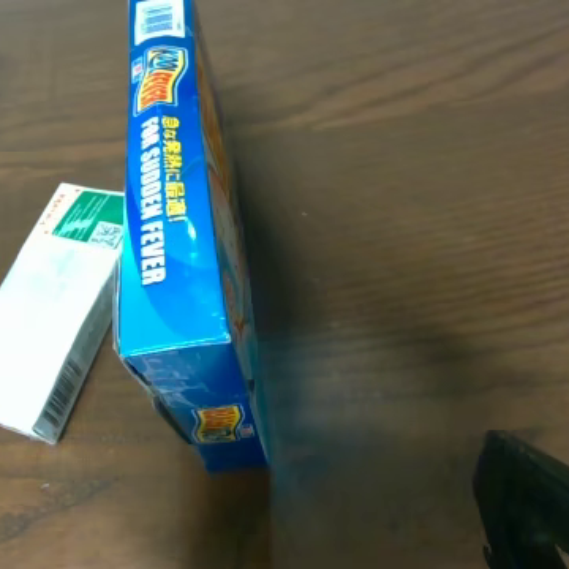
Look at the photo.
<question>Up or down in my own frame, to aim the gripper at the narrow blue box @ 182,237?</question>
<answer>Up.</answer>
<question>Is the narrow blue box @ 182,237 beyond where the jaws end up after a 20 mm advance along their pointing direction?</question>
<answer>Yes.</answer>
